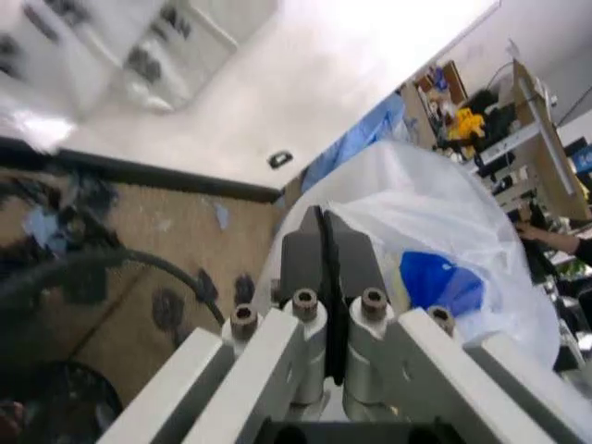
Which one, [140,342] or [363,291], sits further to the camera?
[140,342]

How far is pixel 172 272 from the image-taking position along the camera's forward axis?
0.58 meters

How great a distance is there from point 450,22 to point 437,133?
139.60 inches

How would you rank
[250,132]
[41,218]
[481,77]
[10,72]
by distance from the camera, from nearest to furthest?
[10,72] < [41,218] < [250,132] < [481,77]

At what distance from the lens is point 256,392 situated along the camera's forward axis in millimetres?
63

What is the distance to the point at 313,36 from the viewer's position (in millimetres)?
446

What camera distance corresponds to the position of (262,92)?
50.0 centimetres

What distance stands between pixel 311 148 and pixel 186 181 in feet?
0.96

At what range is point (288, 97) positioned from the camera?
53.7cm

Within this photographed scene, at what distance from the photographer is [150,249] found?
22.19 inches

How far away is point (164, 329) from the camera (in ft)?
1.79

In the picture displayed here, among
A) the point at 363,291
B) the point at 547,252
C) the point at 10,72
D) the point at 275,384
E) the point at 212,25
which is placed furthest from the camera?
the point at 547,252

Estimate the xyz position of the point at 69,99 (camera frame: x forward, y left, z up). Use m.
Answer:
(0.292, 0.225, 0.093)

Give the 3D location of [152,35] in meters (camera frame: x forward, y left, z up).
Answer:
(0.350, 0.171, 0.168)

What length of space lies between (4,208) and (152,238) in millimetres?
212

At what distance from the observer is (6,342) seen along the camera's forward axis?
373 millimetres

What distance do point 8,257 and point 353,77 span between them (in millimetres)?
579

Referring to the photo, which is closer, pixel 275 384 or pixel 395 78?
pixel 275 384

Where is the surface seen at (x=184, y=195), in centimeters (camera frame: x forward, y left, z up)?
(65.4, 24.5, 4.7)

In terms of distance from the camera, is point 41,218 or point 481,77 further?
point 481,77

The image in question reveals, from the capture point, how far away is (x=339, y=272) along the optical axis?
0.10 m

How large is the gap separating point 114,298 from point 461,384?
1.797 feet
